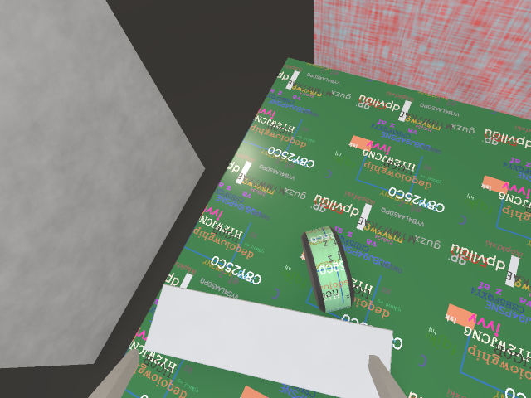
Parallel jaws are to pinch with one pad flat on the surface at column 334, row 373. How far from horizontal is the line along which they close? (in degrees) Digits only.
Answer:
90
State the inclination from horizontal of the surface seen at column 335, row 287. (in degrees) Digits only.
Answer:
37
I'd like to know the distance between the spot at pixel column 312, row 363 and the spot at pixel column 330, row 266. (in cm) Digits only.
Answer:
8
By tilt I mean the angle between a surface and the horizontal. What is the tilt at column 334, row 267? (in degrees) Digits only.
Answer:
12
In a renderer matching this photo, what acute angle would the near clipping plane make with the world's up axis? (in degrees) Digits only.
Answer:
66
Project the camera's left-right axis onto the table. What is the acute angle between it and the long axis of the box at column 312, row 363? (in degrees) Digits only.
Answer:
12
